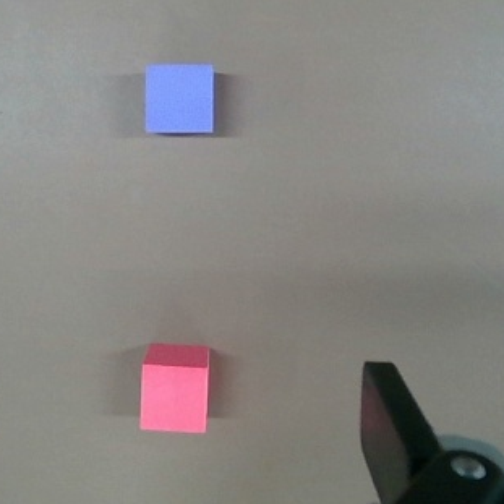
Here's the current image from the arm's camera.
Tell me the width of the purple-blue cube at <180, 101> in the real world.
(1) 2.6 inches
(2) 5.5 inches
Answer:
1
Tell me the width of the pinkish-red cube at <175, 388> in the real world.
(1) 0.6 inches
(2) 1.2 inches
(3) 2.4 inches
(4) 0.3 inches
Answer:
3
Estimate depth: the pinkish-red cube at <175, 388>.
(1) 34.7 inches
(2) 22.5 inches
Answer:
2
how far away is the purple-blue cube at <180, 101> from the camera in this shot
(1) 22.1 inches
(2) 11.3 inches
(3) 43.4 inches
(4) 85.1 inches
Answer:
1
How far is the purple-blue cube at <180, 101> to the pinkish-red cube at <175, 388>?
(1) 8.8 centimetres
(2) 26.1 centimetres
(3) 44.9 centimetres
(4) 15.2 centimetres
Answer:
2
